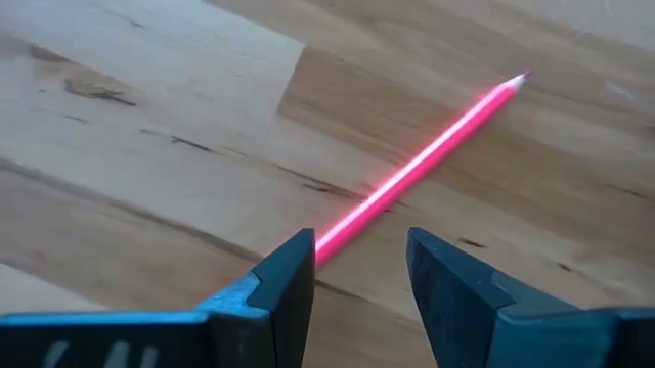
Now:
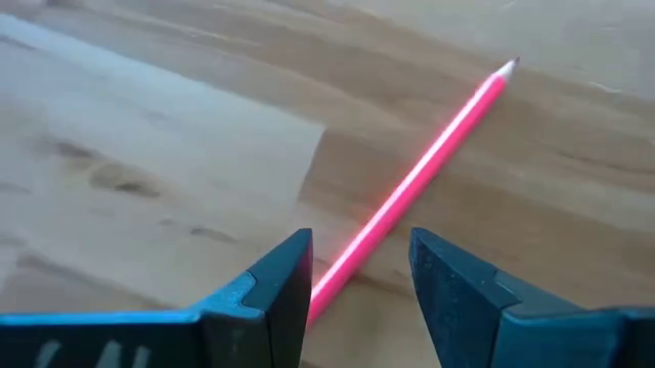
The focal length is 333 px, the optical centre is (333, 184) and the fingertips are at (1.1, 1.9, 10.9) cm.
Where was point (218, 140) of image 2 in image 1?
[196, 53]
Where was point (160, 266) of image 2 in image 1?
[136, 174]
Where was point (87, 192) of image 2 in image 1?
[60, 99]
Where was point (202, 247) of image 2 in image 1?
[178, 157]
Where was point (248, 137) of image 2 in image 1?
[226, 50]
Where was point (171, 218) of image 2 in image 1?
[147, 128]
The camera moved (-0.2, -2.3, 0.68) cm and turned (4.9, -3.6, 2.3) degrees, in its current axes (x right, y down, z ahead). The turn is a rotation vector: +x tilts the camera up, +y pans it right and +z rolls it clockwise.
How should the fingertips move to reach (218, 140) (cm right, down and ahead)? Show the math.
In image 1: (196, 53)
Lens distortion: small
With the camera's turn undone = (196, 53) rotated by (-4.9, 3.6, -2.3) degrees = (219, 92)
Shift in y = 92 - 140 = -48 px
Pixels from centre = 92 - 184 = -92 px
Depth = (focal length * move down - pixels from centre * move ahead) / shift = (333 * (-2.3) - (-92) * 0.68) / (-48) = (-765.9 - (-62.56)) / (-48) = -703.34 / (-48) = 14.7 cm
Right of the camera = (x - centre x) * depth / focal length = (218 - 333) * 14.7 / 333 = -5.1 cm
Down from the camera = (y - centre y) * depth / focal length = (140 - 184) * 14.7 / 333 = -1.9 cm
From the fingertips = (right, down, depth) - fingertips = (-5.1, -1.9, 14.7) - (1.1, 1.9, 10.9) = (-6.2, -3.8, 3.8) cm
Between the fingers? no
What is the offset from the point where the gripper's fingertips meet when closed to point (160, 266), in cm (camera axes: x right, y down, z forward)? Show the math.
In image 1: (136, 174)
Lens distortion: small
With the camera's turn undone = (136, 174) rotated by (-4.9, 3.6, -2.3) degrees = (163, 210)
Shift in y = 210 - 266 = -56 px
Pixels from centre = 210 - 184 = 26 px
Depth = (focal length * move down - pixels from centre * move ahead) / shift = (333 * (-2.3) - 26 * 0.68) / (-56) = (-765.9 - 17.68) / (-56) = -783.58 / (-56) = 14.0 cm
Right of the camera = (x - centre x) * depth / focal length = (160 - 333) * 14.0 / 333 = -7.3 cm
Down from the camera = (y - centre y) * depth / focal length = (266 - 184) * 14.0 / 333 = 3.4 cm
From the fingertips = (right, down, depth) - fingertips = (-7.3, 3.4, 14.0) - (1.1, 1.9, 10.9) = (-8.4, 1.5, 3.1) cm
Between the fingers? no
